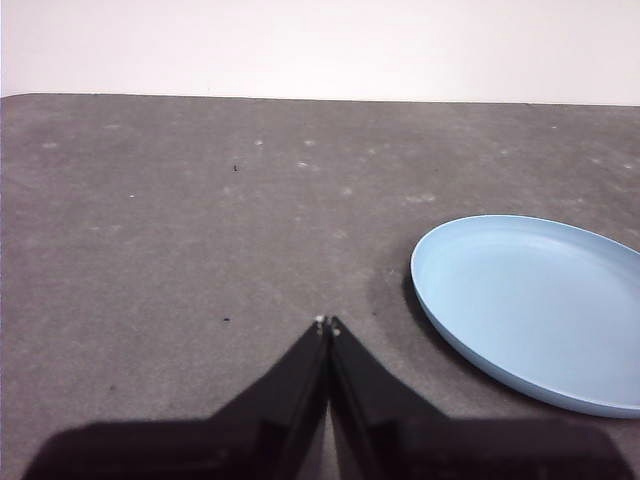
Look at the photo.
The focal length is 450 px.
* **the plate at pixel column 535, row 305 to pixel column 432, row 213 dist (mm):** 148
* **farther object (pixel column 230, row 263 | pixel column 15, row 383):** pixel column 230, row 263
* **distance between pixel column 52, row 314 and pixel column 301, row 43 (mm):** 563
